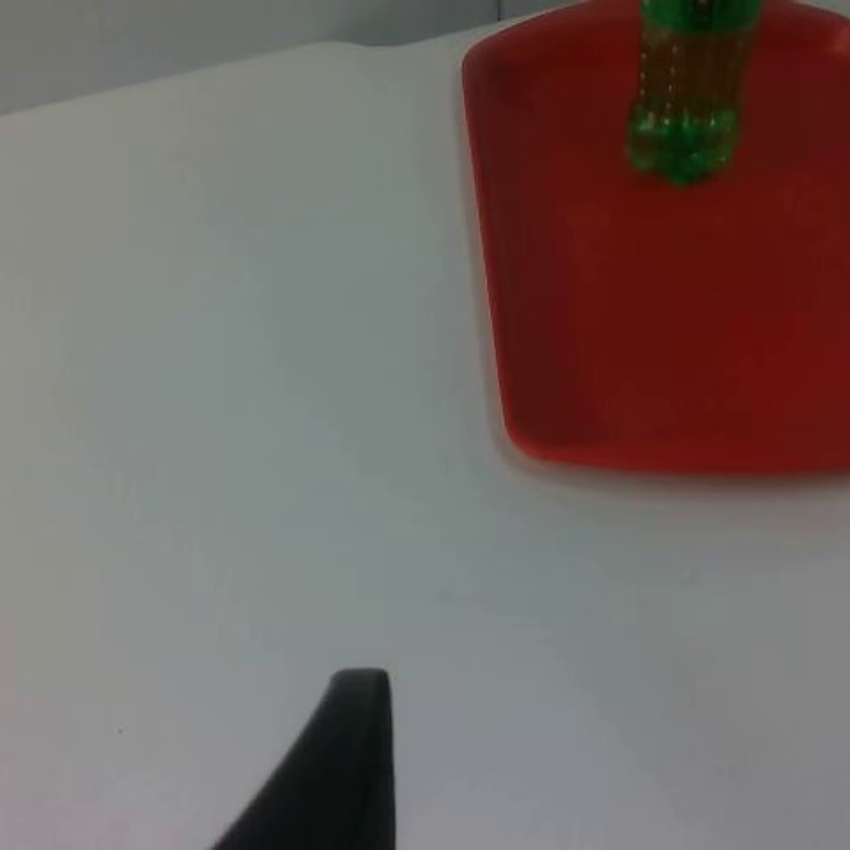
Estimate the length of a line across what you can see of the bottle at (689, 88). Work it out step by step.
Real size ≈ 5.3 cm
Opposite edges: (639, 83), (740, 94)
Apparent size = √((740 - 639)² + (94 - 83)²) = 102 px
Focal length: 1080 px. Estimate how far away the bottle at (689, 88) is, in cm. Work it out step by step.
Distance = focal length · real size / apparent size = 1080 · 5.3 / 102 = 56.1 cm
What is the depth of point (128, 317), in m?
0.575
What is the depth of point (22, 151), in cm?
67.8
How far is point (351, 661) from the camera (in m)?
0.438
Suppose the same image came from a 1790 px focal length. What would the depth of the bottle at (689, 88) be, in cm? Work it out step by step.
Distance = focal length · real size / apparent size = 1790 · 5.3 / 102 = 93.0 cm
